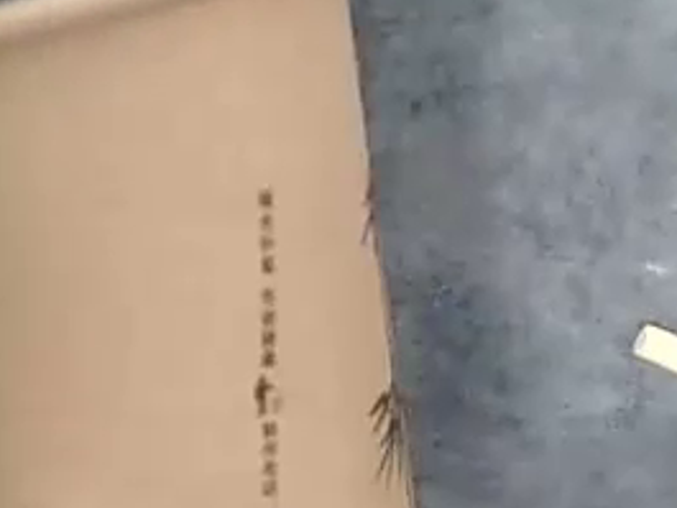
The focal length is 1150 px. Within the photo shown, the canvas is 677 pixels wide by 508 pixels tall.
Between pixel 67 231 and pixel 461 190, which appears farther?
pixel 461 190

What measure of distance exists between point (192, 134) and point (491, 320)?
0.07 meters

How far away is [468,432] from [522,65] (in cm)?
5.3

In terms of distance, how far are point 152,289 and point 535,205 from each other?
0.220 ft

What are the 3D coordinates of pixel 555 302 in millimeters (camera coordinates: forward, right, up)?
(167, 31, -7)

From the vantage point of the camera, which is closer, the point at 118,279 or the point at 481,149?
the point at 118,279

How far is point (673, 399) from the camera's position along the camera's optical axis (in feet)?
0.55

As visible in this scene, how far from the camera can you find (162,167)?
0.376 ft

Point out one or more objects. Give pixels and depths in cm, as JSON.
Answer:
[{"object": "loose paper cup", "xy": [83, 284], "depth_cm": 11.6}]

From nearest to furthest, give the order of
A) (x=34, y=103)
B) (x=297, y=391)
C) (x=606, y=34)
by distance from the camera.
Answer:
1. (x=34, y=103)
2. (x=297, y=391)
3. (x=606, y=34)

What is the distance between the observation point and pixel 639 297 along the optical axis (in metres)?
0.17

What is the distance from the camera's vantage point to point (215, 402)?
12.5 cm

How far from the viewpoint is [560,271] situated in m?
0.17

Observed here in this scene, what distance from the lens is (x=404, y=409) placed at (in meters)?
0.17

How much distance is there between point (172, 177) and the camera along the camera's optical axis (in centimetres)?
11.5

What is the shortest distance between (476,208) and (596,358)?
28 millimetres

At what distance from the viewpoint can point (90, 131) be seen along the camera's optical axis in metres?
0.11

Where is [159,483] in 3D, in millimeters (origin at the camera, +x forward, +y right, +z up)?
(126, -20, -25)
